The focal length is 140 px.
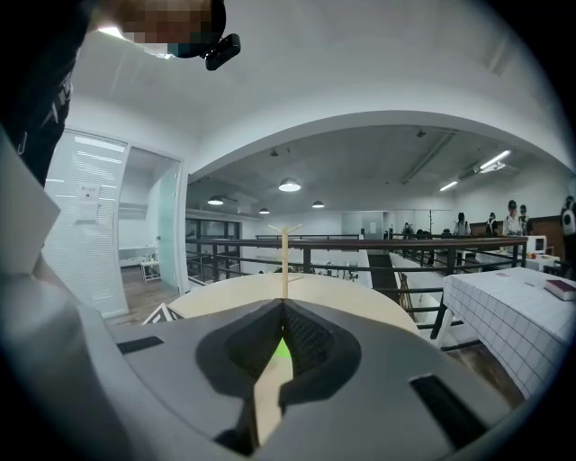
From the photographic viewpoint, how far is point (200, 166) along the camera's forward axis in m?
1.930

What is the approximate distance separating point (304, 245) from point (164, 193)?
8.972 feet

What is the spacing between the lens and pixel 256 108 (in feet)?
4.864

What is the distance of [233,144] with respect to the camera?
1592mm

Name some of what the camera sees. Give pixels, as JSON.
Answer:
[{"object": "wooden mug tree", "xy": [284, 262]}, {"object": "green cup", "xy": [283, 350]}]

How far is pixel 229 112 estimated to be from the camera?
175.6 centimetres

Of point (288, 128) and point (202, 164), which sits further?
point (202, 164)

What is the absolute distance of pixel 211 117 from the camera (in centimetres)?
196.2

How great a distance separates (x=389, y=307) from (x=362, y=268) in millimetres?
635

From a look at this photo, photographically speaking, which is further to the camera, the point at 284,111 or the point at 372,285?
the point at 372,285

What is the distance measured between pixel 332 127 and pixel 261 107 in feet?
3.451

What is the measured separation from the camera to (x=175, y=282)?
187.3 cm

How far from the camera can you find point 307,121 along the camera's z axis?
3.738 ft

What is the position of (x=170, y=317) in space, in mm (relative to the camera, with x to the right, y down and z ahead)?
(-517, 384, 441)

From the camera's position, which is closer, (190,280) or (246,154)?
(246,154)

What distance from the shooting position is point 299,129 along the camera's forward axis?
1.228 metres

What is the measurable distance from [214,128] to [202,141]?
1.132 ft

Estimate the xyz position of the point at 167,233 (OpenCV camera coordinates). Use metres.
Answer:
(-2.070, 0.026, 1.959)
